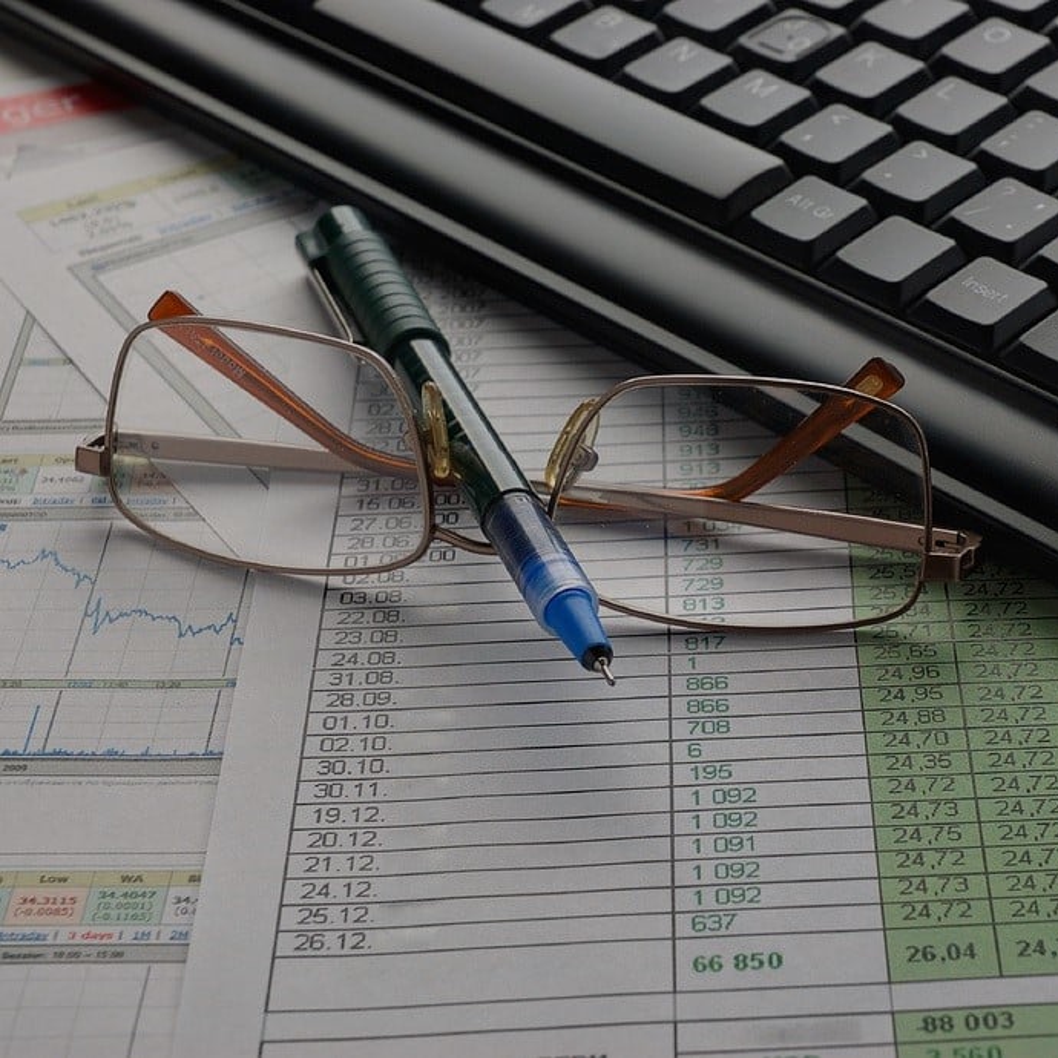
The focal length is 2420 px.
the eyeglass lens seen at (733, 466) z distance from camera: 37.5 cm
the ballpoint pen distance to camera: 36.4 cm
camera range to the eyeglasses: 37.5 cm
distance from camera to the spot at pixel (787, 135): 38.0 cm
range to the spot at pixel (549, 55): 40.2 cm
